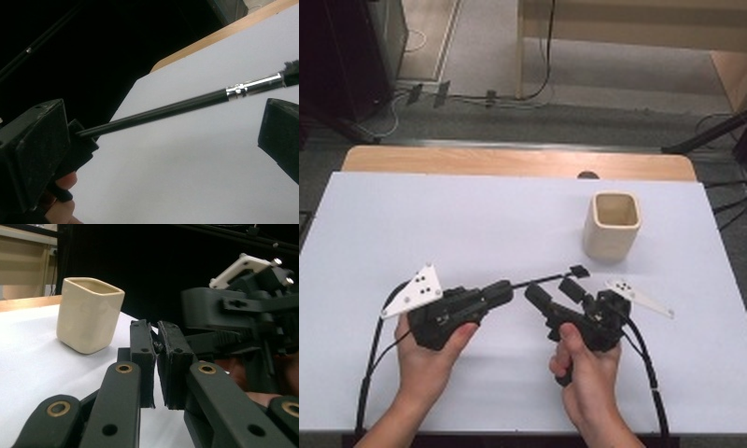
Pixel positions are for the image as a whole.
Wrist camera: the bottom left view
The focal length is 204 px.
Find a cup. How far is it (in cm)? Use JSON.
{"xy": [89, 315], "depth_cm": 30.5}
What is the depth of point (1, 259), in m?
1.467
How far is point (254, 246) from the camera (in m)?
0.781
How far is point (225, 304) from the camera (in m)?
0.132
